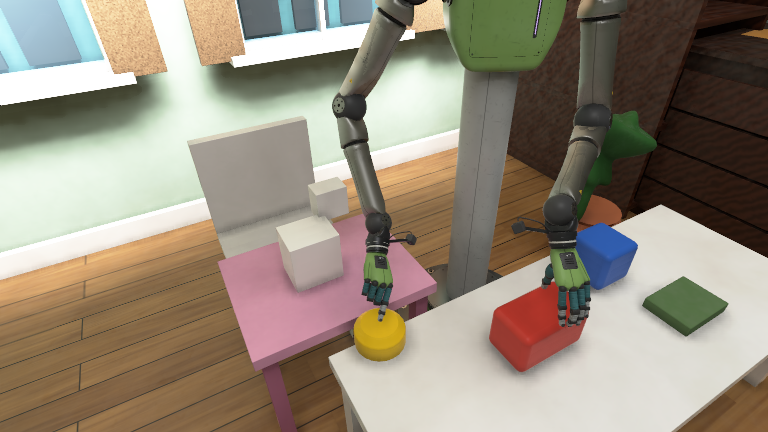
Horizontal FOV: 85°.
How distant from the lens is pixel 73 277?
6.581 feet

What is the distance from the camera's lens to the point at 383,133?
8.856 ft

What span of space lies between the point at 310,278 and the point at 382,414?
437 millimetres

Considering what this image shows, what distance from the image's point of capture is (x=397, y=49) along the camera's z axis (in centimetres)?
245.1

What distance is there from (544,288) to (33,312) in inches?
82.01

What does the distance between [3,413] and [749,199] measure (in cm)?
298.0

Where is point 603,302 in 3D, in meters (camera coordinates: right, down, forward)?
(0.646, 0.254, 1.243)

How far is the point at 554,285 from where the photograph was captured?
112.5 cm

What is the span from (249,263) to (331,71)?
53.43 inches

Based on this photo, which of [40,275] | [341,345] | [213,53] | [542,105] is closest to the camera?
[341,345]

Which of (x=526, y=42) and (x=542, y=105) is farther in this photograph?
(x=542, y=105)

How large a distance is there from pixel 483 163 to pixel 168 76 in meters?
1.543

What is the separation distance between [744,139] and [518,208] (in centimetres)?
100.7

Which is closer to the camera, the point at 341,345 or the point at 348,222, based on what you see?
the point at 348,222

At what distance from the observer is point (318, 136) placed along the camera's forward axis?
97.82 inches

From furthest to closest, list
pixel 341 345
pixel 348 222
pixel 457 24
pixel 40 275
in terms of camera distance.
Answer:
1. pixel 40 275
2. pixel 341 345
3. pixel 348 222
4. pixel 457 24

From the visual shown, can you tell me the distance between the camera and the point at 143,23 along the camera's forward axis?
1.689 metres

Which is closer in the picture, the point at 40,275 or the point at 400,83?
the point at 40,275

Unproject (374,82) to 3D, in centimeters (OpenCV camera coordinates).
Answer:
(-2.5, -35.4, 112.0)

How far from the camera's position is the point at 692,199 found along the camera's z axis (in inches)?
78.91

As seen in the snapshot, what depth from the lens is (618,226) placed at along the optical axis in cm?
153.8

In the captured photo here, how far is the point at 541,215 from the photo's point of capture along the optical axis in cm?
232.1

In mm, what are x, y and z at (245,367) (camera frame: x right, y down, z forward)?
(-518, 566, 1579)
